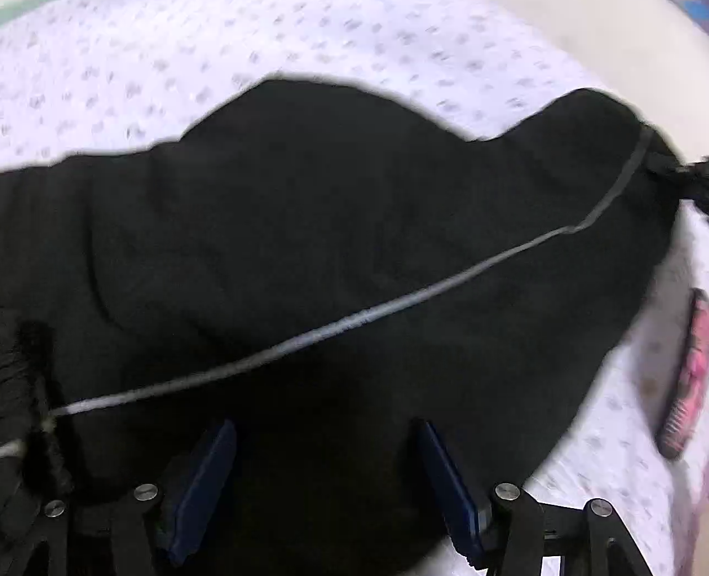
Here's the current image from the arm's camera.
### I need to know if pixel (x=132, y=107) is closer than 0.1m to the camera. Reply YES or NO.
NO.

### What is the depth value of pixel (x=272, y=411)? Measure in m.
~0.116m.

### Looking at this photo, what's the depth of pixel (x=309, y=219)? Measure in m.
~0.145m.

